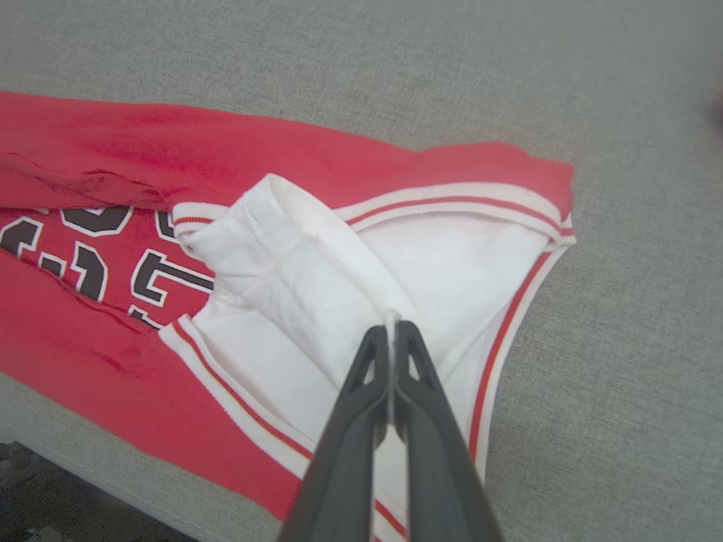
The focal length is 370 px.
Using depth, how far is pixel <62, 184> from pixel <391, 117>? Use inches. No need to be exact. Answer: 6 in
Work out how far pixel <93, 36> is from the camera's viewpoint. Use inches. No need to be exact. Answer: 9 in
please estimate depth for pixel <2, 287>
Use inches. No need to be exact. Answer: 8 in
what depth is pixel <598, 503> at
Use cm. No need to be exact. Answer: 14 cm
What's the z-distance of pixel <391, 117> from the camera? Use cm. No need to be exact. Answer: 19 cm
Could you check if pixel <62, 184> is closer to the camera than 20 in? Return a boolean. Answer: true
